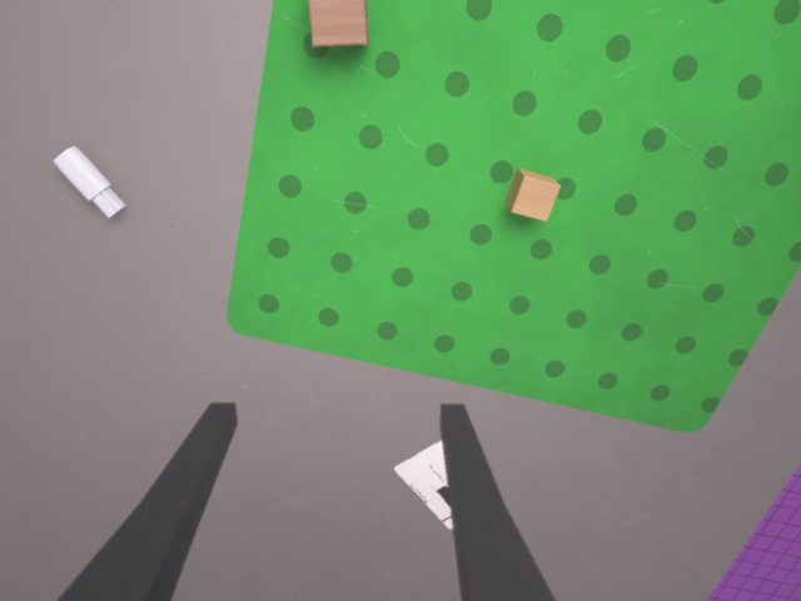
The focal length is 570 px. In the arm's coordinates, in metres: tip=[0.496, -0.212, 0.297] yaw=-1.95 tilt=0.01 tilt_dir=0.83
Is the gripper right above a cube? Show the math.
Cube: at (532, 194)
Going straight down, the gripper lands at: (376, 162)
Offset right in the image ~ 0.098 m
Offset up in the image ~ -0.014 m
Image right, in the arm's axes = (cos(yaw), sin(yaw)) = (cos(-1.95), sin(-1.95)) = (-0.370, -0.929)
Image up, in the arm's axes = (-sin(yaw), cos(yaw)) = (0.929, -0.370)
Move = offset right * image right + offset up * image up = 0.098 * (-0.370, -0.929) + (-0.014) * (0.929, -0.370) = (-0.049, -0.086) m
New position = tip + move = (0.496, -0.212) + (-0.049, -0.086) = (0.447, -0.298) m
Distance to move = sqrt((-0.049)**2 + (-0.086)**2) = 0.099 m
Lined up (within 0.02 m)? 0.099 >= 0.02, so no
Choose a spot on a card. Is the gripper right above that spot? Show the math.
Card: at (428, 480)
Going straight down, the gripper lands at: (376, 162)
Offset right in the image ~ 0.043 m
Offset up in the image ~ -0.266 m
Image right, in the arm's axes = (cos(yaw), sin(yaw)) = (cos(-1.95), sin(-1.95)) = (-0.370, -0.929)
Image up, in the arm's axes = (-sin(yaw), cos(yaw)) = (0.929, -0.370)
Move = offset right * image right + offset up * image up = 0.043 * (-0.370, -0.929) + (-0.266) * (0.929, -0.370) = (-0.263, 0.058) m
New position = tip + move = (0.496, -0.212) + (-0.263, 0.058) = (0.233, -0.154) m
Distance to move = sqrt((-0.263)**2 + 0.058**2) = 0.269 m
Lined up (within 0.02 m)? 0.269 >= 0.02, so no
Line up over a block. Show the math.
Block: at (338, 23)
Going straight down, the gripper lands at: (376, 162)
Offset right in the image ~ -0.020 m
Offset up in the image ~ 0.080 m
Image right, in the arm's axes = (cos(yaw), sin(yaw)) = (cos(-1.95), sin(-1.95)) = (-0.370, -0.929)
Image up, in the arm's axes = (-sin(yaw), cos(yaw)) = (0.929, -0.370)
Move = offset right * image right + offset up * image up = -0.020 * (-0.370, -0.929) + 0.080 * (0.929, -0.370) = (0.082, -0.011) m
New position = tip + move = (0.496, -0.212) + (0.082, -0.011) = (0.578, -0.223) m
Distance to move = sqrt(0.082**2 + (-0.011)**2) = 0.083 m
Lined up already (within 0.02 m)? 0.083 >= 0.02, so no
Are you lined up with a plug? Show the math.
Plug: at (89, 180)
Going straight down, the gripper lands at: (376, 162)
Offset right in the image ~ -0.182 m
Offset up in the image ~ -0.012 m
Image right, in the arm's axes = (cos(yaw), sin(yaw)) = (cos(-1.95), sin(-1.95)) = (-0.370, -0.929)
Image up, in the arm's axes = (-sin(yaw), cos(yaw)) = (0.929, -0.370)
Move = offset right * image right + offset up * image up = -0.182 * (-0.370, -0.929) + (-0.012) * (0.929, -0.370) = (0.056, 0.174) m
New position = tip + move = (0.496, -0.212) + (0.056, 0.174) = (0.552, -0.038) m
Distance to move = sqrt(0.056**2 + 0.174**2) = 0.183 m
Lined up (within 0.02 m)? 0.183 >= 0.02, so no
